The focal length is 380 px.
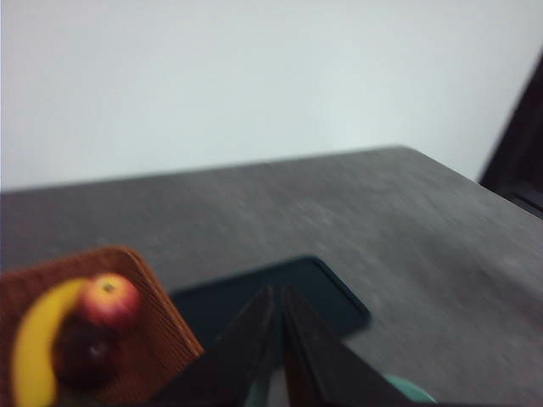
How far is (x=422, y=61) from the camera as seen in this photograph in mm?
1088

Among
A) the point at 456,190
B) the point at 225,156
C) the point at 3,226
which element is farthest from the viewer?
the point at 456,190

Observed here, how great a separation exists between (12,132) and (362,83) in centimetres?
78.9

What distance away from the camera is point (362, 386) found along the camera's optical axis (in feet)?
0.232

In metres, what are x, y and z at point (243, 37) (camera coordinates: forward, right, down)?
(0.783, -0.069, -0.337)

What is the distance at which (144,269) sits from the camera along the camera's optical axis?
496mm

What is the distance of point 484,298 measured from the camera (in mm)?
671

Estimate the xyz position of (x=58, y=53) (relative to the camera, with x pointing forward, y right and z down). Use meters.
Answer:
(0.629, -0.356, -0.244)

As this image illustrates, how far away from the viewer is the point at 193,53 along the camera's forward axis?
29.35 inches

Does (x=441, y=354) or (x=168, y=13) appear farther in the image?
(x=168, y=13)

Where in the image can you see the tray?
[254,296]

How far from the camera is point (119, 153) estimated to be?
2.535 ft

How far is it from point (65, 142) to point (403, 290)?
65.4cm

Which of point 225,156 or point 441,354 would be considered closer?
point 441,354

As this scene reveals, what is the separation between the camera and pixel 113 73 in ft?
2.258

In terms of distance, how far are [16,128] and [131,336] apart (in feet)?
1.408

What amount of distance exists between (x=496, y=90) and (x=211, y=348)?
1.587 m

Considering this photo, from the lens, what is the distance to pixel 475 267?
0.743m
